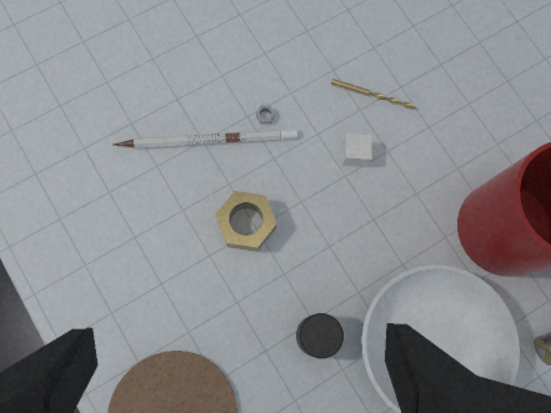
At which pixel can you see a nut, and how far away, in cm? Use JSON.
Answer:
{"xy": [239, 205], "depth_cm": 39.6}

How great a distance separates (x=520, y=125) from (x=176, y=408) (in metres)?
0.34

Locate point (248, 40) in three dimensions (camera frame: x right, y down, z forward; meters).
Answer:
(-0.022, -0.134, 0.444)

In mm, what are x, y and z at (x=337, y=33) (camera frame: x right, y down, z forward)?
(51, -142, 449)

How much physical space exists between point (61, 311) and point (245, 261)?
0.440ft

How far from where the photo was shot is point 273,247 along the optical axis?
40.6cm

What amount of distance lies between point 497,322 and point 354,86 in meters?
0.21

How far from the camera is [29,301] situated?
1.281 ft

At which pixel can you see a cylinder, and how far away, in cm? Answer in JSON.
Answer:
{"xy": [320, 336], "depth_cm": 36.1}

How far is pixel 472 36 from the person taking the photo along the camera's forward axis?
0.45 metres

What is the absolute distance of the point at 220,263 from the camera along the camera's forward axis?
1.318 feet

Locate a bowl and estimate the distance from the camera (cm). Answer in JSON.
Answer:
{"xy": [445, 321], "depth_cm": 39.4}

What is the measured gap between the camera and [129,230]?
0.41 meters

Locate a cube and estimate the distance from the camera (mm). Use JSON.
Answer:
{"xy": [356, 150], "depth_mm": 406}

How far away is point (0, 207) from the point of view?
1.329 feet

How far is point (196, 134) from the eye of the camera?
424 millimetres

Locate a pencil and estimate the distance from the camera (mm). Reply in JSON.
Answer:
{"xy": [210, 139], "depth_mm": 416}

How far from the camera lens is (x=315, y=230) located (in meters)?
0.41

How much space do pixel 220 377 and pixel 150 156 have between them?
0.17 meters
